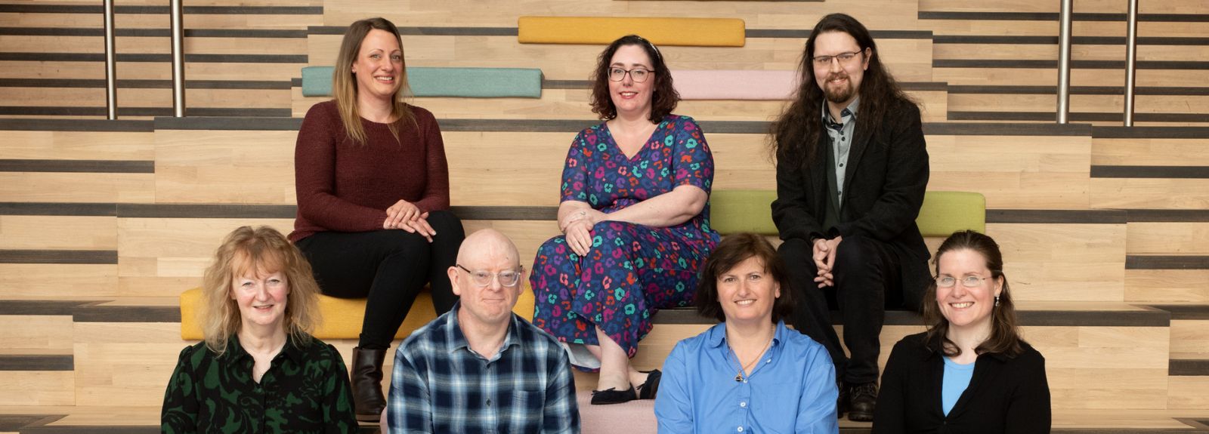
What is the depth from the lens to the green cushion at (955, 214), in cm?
311.5
